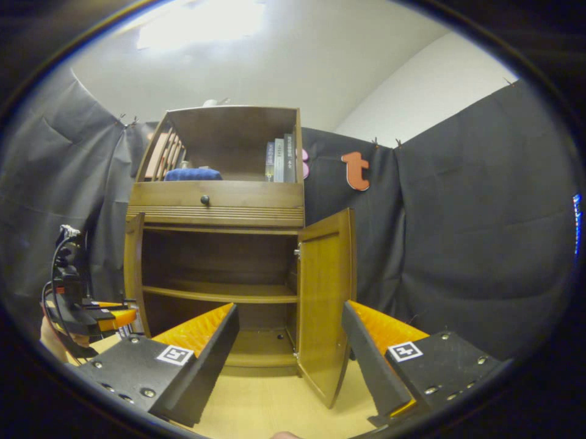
Q: If I'm looking through this camera, how far away is the blue folded cloth at (x=192, y=174)?
A: 21.1 inches
Q: closer to camera: pixel (x=176, y=350) or the small dark knob at (x=205, y=199)?
A: pixel (x=176, y=350)
Q: Which of pixel (x=331, y=269) and the brown wooden double-door shoe cabinet at (x=217, y=269) is the camera farther from?
A: the brown wooden double-door shoe cabinet at (x=217, y=269)
Q: Depth to pixel (x=391, y=171), please.
A: 48.1 inches
Q: Compared with pixel (x=397, y=214), is pixel (x=434, y=180) closer to the camera? Reply YES or NO.
A: YES
Q: I want to know how far pixel (x=183, y=274) is from the camera.
A: 29.6 inches
Q: From this vantage point, how far off is pixel (x=444, y=228)?
A: 33.5 inches
